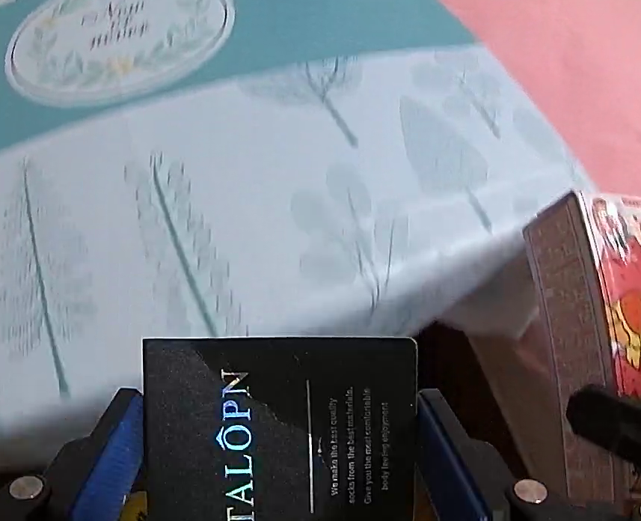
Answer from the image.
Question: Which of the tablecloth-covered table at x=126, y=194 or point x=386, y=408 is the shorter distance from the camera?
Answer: Point x=386, y=408.

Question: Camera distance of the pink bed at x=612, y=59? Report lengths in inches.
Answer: 27.8 in.

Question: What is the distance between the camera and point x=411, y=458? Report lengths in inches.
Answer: 4.2 in.

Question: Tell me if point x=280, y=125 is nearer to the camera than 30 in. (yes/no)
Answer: Yes.

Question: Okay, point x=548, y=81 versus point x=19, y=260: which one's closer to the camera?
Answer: Point x=19, y=260.

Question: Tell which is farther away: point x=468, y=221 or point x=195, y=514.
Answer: Point x=468, y=221.

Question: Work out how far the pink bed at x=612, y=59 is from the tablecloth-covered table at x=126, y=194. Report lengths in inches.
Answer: 35.2 in.

